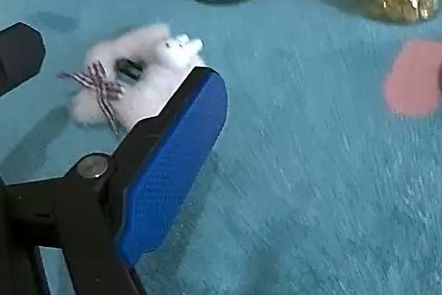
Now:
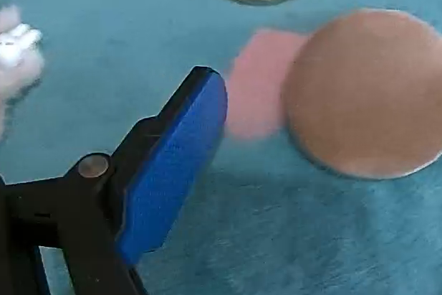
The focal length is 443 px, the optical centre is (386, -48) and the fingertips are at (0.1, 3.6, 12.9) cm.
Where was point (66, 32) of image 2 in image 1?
[225, 44]
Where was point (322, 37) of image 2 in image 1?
out of view
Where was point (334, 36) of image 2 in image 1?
out of view
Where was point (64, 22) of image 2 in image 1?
[220, 37]
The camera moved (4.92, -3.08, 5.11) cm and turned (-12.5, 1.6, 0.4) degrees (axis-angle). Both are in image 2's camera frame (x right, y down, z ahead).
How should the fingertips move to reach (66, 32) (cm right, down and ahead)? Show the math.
Same point in image 1: (225, 44)
Lens distortion: too large to triangulate
Depth ≈ 14.2 cm
Right of the camera ≈ -12.9 cm
Down from the camera ≈ 3.2 cm
From the fingertips = (right, down, depth) - fingertips = (-12.9, 3.2, 14.2) - (0.1, 3.6, 12.9) = (-13.0, -0.4, 1.3) cm
If I closed now, would that point be between the fingertips? no
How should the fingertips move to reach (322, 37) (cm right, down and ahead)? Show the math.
Same point in image 1: out of view, so can't triangulate
Depth ≈ 13.7 cm
Right of the camera = (x - centre x) × depth / focal length = (322 - 386) × 13.7 / 443 = -2.0 cm
Down from the camera = (y - centre y) × depth / focal length = (37 - (-48)) × 13.7 / 443 = 2.6 cm
From the fingertips = (right, down, depth) - fingertips = (-2.0, 2.6, 13.7) - (0.1, 3.6, 12.9) = (-2.1, -1.0, 0.8) cm
If I closed now, would that point be between the fingertips? maybe
